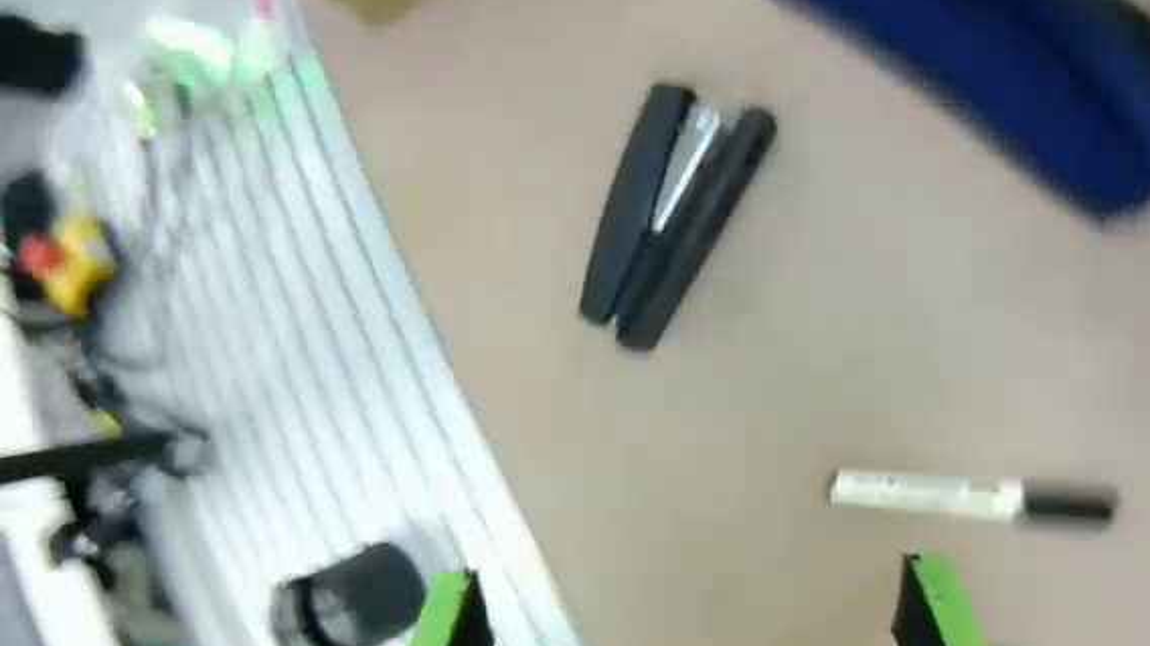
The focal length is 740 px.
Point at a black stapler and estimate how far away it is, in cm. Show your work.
Pixel: (685, 171)
Endpoints: (618, 328), (714, 108)
Apparent size = √((714 − 618)² + (328 − 108)²) = 240 px
Actual size ≈ 10.8 cm
Depth = focal length × actual size ÷ apparent size = 740 × 10.8 ÷ 240 = 33.3 cm
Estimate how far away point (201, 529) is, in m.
0.614
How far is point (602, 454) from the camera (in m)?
0.358
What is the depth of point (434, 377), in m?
0.541
